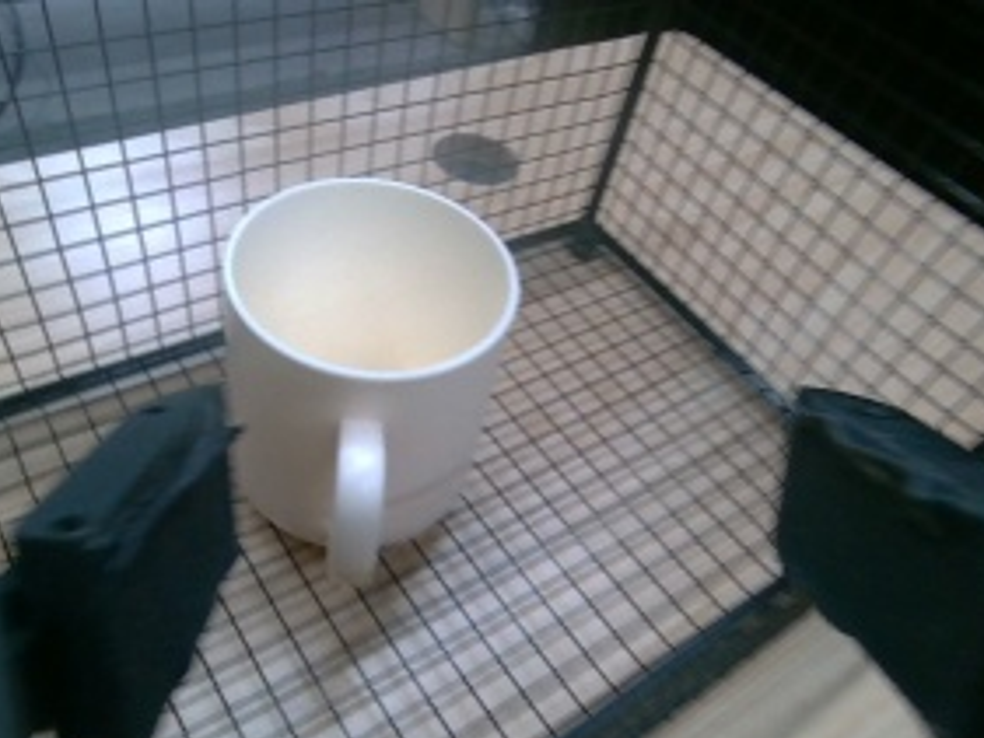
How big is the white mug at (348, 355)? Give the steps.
Physical size ≈ 11.5 cm
Opposite edges: (297, 533), (398, 187)
Apparent size = √((398 − 297)² + (533 − 187)²) = 360 px
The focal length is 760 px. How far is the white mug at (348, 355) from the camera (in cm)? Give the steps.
Distance from the camera = focal length × physical size ÷ apparent size = 760 × 11.5 ÷ 360 = 24.3 cm
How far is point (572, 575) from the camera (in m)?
0.27
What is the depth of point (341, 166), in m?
0.40
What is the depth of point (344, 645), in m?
0.25
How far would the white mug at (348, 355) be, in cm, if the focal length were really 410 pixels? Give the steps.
Distance from the camera = focal length × physical size ÷ apparent size = 410 × 11.5 ÷ 360 = 13.1 cm
